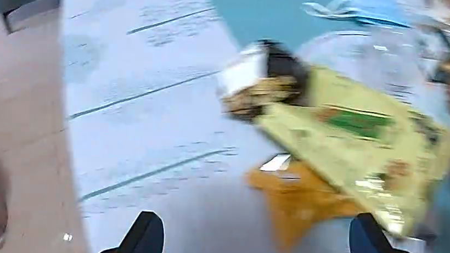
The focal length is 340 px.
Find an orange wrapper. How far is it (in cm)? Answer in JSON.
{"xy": [298, 204], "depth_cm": 25.6}
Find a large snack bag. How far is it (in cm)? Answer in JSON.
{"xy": [354, 138], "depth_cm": 26.2}
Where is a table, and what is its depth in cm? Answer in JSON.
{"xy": [158, 88], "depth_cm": 34.5}
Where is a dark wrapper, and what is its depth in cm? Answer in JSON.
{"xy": [266, 78], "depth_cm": 28.9}
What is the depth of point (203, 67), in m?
0.371
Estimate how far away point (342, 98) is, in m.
0.300
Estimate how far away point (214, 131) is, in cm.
32.0
